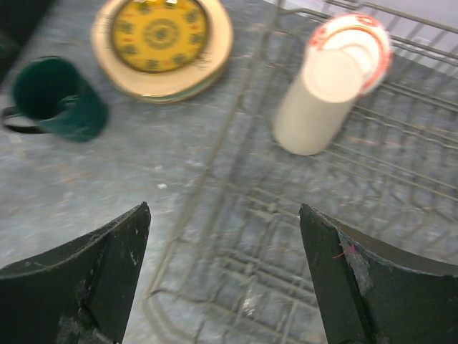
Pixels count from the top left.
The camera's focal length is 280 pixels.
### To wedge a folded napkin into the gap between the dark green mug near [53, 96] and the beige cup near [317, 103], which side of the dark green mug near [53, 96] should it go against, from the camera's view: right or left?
Right

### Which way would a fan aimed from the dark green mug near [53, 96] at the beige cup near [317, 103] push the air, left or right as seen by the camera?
Right

